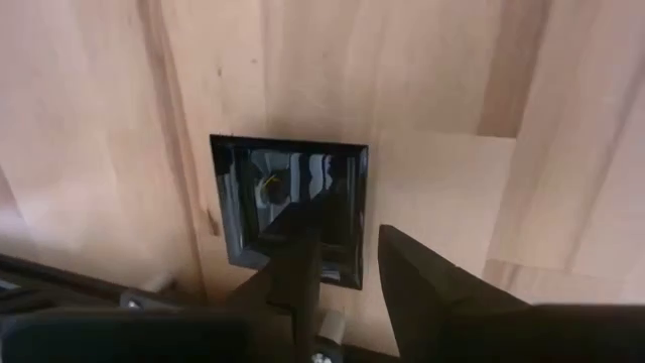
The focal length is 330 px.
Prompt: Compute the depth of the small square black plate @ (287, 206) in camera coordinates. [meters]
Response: Around 0.124 meters

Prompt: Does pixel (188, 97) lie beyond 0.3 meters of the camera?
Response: No

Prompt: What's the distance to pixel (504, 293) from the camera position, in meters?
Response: Around 0.064 meters

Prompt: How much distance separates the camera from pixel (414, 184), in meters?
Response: Around 0.126 meters

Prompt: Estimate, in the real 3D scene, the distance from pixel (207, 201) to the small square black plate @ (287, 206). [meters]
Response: Around 0.051 meters

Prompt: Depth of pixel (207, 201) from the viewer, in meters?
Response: Around 0.154 meters

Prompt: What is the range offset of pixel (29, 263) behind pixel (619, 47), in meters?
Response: Around 0.125 meters

